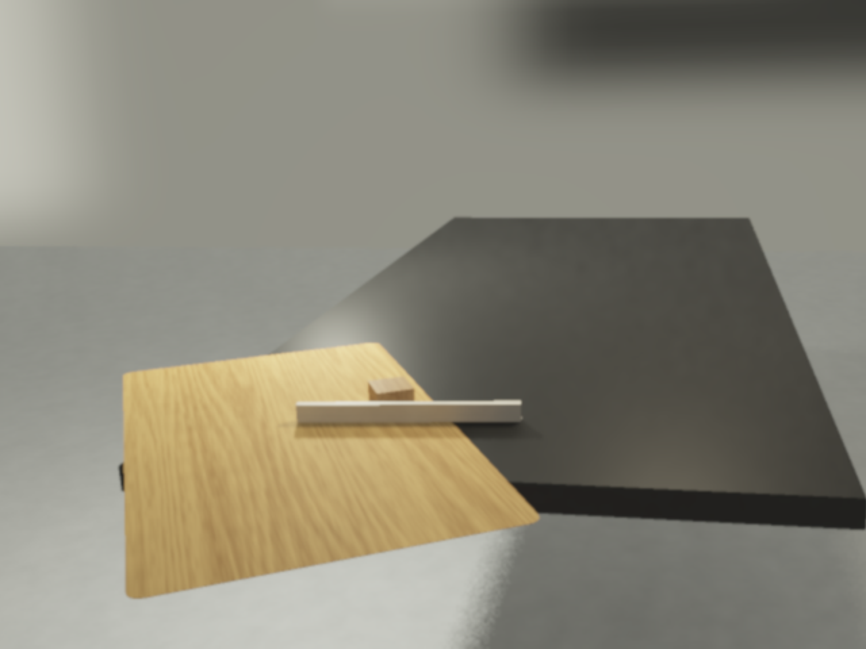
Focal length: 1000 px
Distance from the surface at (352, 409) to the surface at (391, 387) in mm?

approximately 57 mm

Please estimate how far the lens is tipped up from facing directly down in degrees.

approximately 75 deg

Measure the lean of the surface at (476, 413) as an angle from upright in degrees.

approximately 0 deg

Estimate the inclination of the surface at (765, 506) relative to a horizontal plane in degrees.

approximately 90 deg

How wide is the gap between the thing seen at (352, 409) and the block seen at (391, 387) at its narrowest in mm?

approximately 16 mm

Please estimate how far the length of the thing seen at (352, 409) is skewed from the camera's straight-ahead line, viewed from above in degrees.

approximately 82 deg

